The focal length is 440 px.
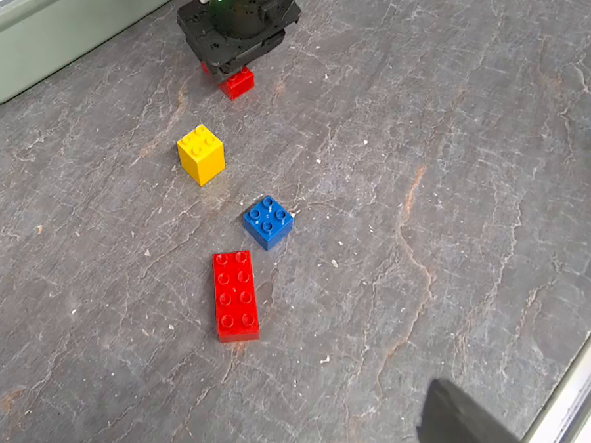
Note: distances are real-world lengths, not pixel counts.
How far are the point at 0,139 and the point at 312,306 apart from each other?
0.37 metres

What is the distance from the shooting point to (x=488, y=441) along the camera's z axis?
0.10 metres

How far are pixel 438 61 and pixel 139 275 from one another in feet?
1.25

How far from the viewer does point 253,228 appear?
15.33 inches

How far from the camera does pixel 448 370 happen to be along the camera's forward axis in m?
0.36

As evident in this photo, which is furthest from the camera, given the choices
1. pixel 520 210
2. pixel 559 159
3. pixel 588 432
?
pixel 559 159

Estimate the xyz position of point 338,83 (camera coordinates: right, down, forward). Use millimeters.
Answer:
(44, -143, 490)

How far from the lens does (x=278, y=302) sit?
0.37 metres

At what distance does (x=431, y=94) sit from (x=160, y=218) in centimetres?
30.2

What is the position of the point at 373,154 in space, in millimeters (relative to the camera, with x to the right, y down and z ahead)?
(71, -63, 448)

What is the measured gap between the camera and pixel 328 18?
540 millimetres

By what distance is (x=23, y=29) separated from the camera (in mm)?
404

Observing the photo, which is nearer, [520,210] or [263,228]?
[263,228]

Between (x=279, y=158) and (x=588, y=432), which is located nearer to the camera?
(x=588, y=432)

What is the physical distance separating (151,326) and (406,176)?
0.855ft

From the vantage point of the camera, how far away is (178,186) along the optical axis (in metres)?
0.42

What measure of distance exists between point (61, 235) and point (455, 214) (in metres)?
0.35

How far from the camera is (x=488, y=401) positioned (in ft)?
1.17

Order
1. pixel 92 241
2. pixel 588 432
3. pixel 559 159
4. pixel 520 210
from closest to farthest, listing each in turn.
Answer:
pixel 588 432 < pixel 92 241 < pixel 520 210 < pixel 559 159

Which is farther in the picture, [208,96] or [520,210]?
[208,96]

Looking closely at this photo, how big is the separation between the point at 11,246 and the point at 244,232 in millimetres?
220

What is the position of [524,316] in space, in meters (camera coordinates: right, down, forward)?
(0.163, 0.062, 0.386)

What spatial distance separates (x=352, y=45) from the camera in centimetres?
51.8
